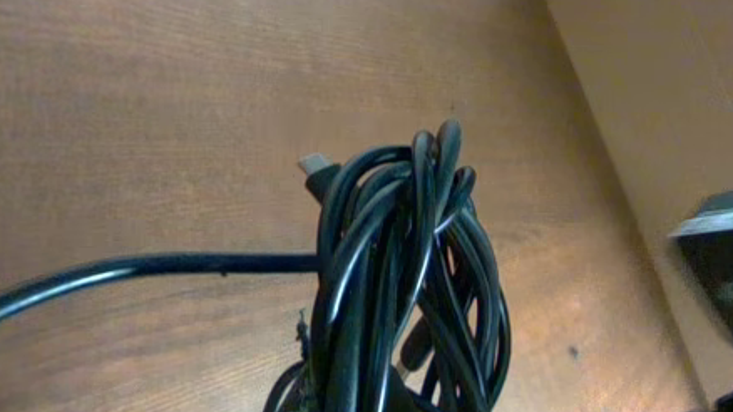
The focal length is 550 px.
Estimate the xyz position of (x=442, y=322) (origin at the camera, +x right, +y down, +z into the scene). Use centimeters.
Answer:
(1.8, 2.7, 12.8)

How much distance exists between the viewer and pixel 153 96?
302mm

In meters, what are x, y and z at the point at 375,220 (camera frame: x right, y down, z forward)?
(0.002, 0.003, 0.106)

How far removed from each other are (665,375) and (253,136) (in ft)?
2.22

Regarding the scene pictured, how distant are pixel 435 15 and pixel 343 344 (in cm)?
56.2

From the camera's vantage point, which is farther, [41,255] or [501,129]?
[501,129]

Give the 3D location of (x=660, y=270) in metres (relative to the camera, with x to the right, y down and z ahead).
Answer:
(0.461, 0.101, 0.855)

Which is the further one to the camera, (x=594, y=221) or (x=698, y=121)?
(x=698, y=121)

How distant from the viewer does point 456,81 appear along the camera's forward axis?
57.5 cm

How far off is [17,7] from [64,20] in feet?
0.07

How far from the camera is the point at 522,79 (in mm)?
719

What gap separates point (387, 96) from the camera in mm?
472

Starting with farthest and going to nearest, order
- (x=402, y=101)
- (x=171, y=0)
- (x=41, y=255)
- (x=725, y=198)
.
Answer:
(x=402, y=101) > (x=171, y=0) > (x=41, y=255) > (x=725, y=198)

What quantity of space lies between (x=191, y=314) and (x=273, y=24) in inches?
8.78

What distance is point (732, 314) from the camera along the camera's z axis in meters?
0.16

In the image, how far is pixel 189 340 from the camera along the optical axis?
0.888 feet

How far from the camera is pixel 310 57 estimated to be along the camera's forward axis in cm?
41.3

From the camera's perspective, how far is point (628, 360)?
66.1 cm

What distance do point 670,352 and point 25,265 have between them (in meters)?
0.82

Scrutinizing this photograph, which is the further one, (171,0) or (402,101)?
(402,101)

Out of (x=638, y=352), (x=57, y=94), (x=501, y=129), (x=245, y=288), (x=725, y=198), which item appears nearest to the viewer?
(x=725, y=198)

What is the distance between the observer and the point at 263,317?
1.005ft

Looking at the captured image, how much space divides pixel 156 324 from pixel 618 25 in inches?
33.92
